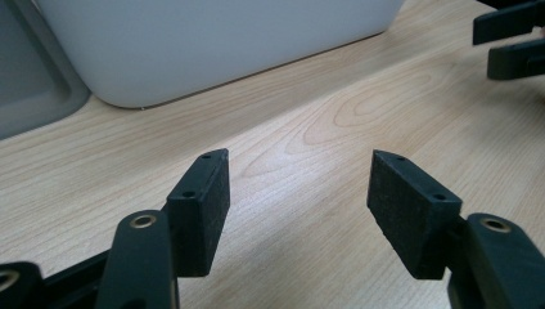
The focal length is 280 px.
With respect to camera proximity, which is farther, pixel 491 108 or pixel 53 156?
pixel 491 108

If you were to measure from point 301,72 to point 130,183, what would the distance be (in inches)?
5.83

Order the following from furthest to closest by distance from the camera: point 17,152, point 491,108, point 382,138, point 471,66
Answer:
point 471,66 → point 491,108 → point 382,138 → point 17,152

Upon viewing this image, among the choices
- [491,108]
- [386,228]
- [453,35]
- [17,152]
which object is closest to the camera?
[386,228]

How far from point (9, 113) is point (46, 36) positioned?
0.261 ft

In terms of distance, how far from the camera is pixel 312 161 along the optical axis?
163 mm

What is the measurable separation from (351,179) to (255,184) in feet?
0.181

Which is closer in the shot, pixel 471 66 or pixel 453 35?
pixel 471 66

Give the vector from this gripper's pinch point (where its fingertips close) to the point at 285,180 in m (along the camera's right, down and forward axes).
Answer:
(-0.002, 0.007, 0.038)

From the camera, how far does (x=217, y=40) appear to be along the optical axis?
0.530ft

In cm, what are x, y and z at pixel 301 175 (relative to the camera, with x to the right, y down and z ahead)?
(1.6, 1.2, 15.5)

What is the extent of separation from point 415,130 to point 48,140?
22.4 centimetres

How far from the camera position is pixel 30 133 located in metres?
0.146

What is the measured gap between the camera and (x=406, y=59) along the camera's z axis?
26.2 centimetres

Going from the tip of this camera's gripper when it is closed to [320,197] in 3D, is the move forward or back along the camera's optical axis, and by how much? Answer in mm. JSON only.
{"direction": "forward", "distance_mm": 34}

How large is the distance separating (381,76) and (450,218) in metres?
0.197

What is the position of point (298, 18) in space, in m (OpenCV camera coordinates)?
(0.018, -0.092, 0.188)

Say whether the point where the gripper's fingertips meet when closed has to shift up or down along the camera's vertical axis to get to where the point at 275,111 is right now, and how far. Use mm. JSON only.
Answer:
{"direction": "up", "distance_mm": 36}

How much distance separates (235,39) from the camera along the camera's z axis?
16.9 centimetres

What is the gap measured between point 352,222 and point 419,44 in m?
0.238

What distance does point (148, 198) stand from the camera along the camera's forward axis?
132 mm

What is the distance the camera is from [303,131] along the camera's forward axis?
178 mm

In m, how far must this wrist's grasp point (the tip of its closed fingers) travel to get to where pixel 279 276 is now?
0.045

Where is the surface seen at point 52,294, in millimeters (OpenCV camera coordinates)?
(-43, 27, 54)

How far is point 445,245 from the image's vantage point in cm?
6.6

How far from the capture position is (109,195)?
0.130 metres

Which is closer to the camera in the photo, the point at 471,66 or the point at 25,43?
the point at 25,43
